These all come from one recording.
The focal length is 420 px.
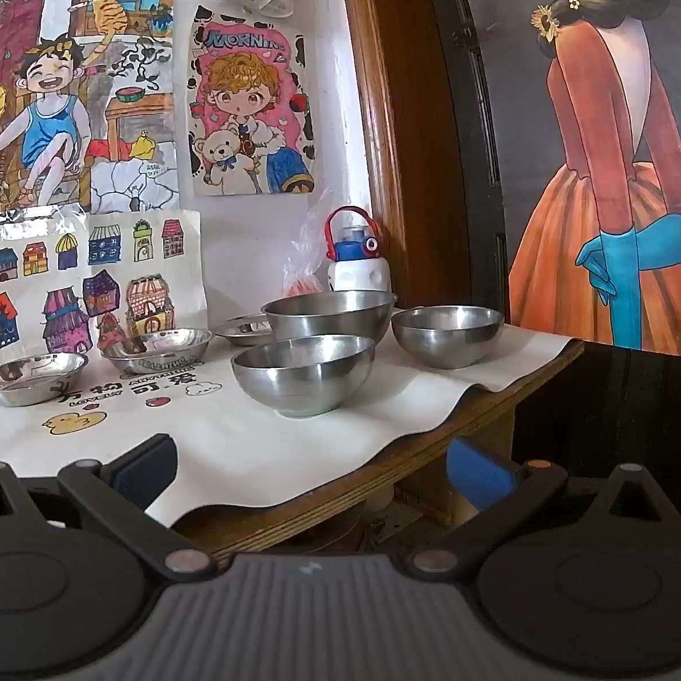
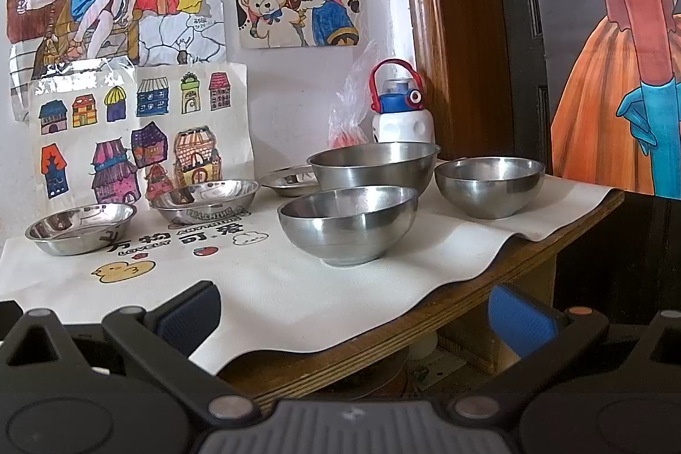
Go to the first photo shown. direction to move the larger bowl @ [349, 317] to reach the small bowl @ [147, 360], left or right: left
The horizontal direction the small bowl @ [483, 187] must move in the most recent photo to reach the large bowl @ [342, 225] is left.
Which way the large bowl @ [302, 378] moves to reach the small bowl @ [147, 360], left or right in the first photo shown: left.
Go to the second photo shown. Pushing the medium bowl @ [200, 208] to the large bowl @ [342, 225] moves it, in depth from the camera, closer
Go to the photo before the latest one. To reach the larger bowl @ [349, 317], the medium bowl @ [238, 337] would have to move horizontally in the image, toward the right.
